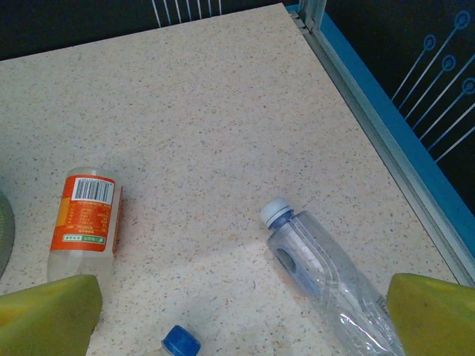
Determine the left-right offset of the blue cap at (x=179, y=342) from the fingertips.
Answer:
5.0 centimetres left, more or less.
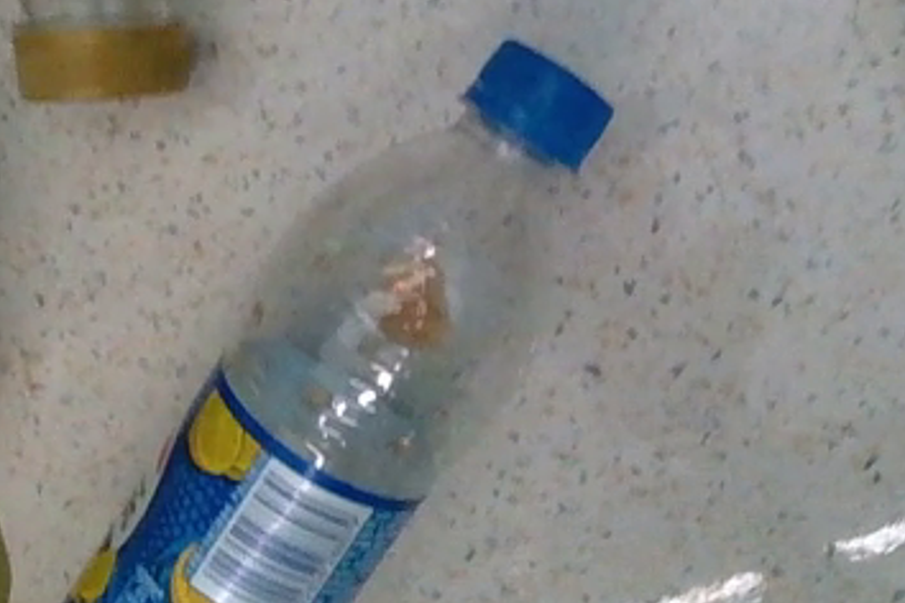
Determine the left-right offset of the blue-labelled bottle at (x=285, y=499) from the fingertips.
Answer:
4.1 centimetres left, more or less.
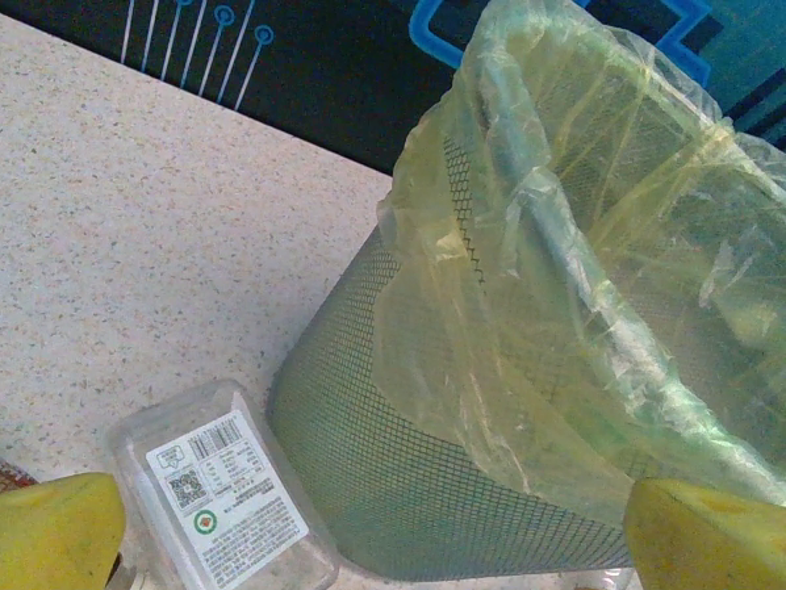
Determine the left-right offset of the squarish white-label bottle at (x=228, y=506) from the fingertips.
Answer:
8.0 centimetres left, more or less.
